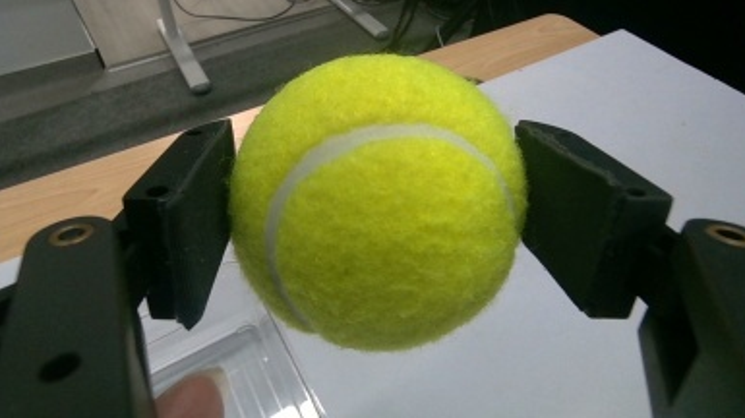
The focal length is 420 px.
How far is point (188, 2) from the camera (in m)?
2.021
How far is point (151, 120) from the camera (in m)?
1.446
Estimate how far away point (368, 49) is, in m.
1.834
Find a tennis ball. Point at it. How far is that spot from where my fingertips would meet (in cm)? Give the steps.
Where the fingertips would meet: pixel (364, 167), depth ≈ 10.8 cm
Tennis ball: pixel (378, 180), depth ≈ 7.9 cm
Forward = object depth - fingertip depth = 7.9 - 10.8 = -2.9 cm
Right of the fingertips ≈ 0.1 cm
Down from the fingertips ≈ 0.4 cm
Distance = √(forward² + right² + down²) = √((-2.9)² + 0.1² + 0.4²) = 2.9 cm
